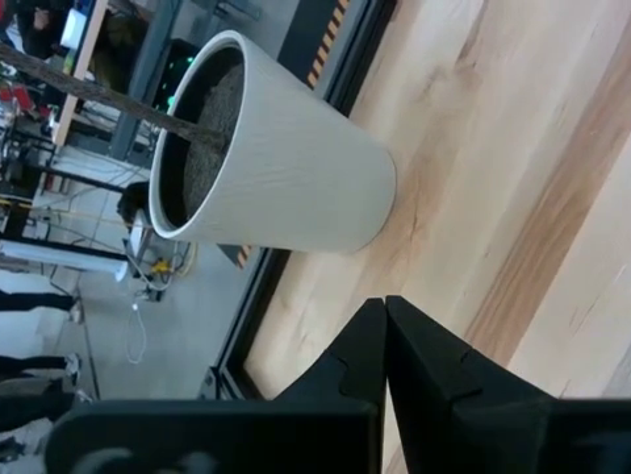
Which is closer: the point at [297, 92], the point at [195, 278]? Between the point at [297, 92] and the point at [195, 278], the one more in the foreground is the point at [297, 92].
How far off is the point at [222, 23] from whoever took this picture in metres? Round it. The camera depth at the point at [222, 23] is 2.9 metres.
Looking at this photo, would you say the point at [514, 282] is nearer to the camera than the point at [325, 371]? Yes or no? no
Quick sanity check: the point at [145, 40] more than 1 metre out from the camera? Yes or no? yes
Estimate the distance from the camera to the point at [75, 227]. I need it in metres. Round it. Judging by eye, the point at [75, 227] is 3.4 metres from the camera.
